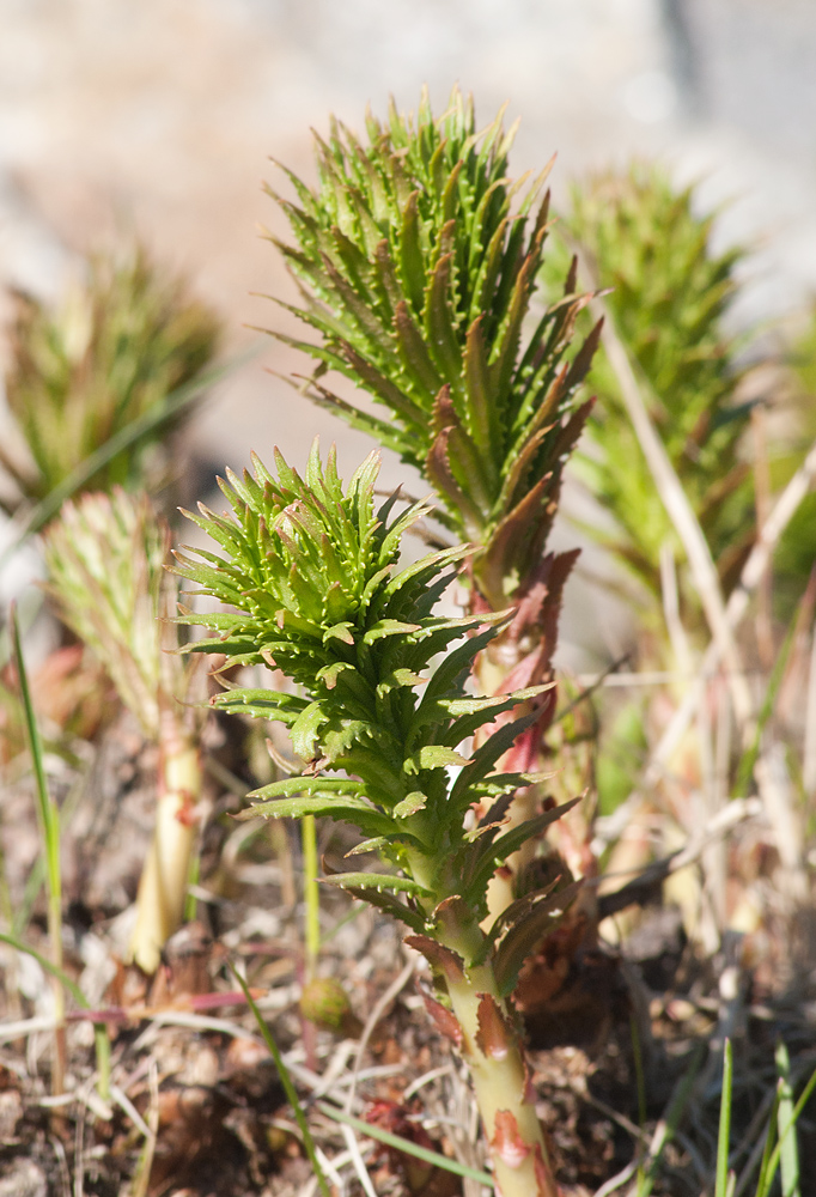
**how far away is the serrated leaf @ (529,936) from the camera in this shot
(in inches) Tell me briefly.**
The serrated leaf @ (529,936) sits 5.2 in from the camera.

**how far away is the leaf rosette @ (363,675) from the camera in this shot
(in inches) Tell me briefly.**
The leaf rosette @ (363,675) sits 4.8 in from the camera.

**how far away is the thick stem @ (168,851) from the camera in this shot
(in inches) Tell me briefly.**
The thick stem @ (168,851) sits 7.0 in from the camera.

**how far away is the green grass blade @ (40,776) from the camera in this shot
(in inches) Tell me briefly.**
The green grass blade @ (40,776) sits 6.5 in from the camera.

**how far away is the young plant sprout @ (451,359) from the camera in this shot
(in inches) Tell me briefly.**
The young plant sprout @ (451,359) sits 5.4 in from the camera.

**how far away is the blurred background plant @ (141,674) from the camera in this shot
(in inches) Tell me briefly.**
The blurred background plant @ (141,674) sits 7.2 in from the camera.

